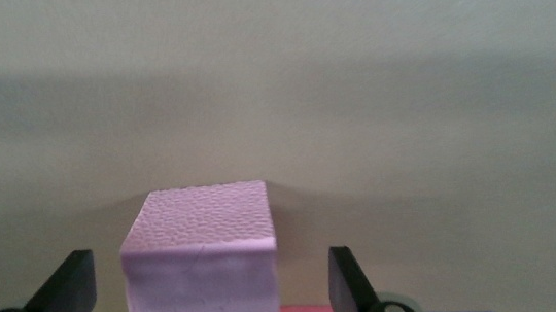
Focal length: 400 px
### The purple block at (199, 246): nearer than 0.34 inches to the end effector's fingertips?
No

